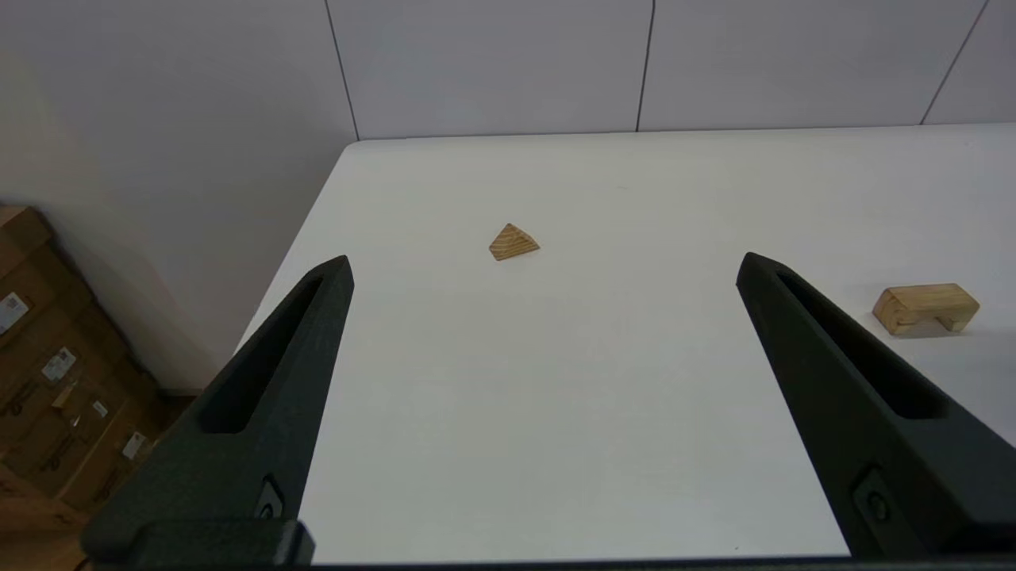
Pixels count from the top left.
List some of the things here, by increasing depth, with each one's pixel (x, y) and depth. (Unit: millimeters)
1. wooden bridge block: [898, 308], 415 mm
2. wooden triangle block: [511, 242], 531 mm
3. brown cardboard box: [22, 231], 841 mm
4. brown cardboard box: [28, 289], 860 mm
5. brown cardboard box: [40, 333], 886 mm
6. brown cardboard box: [50, 454], 916 mm
7. brown cardboard box: [86, 351], 986 mm
8. brown cardboard box: [88, 407], 997 mm
9. brown cardboard box: [127, 442], 1100 mm

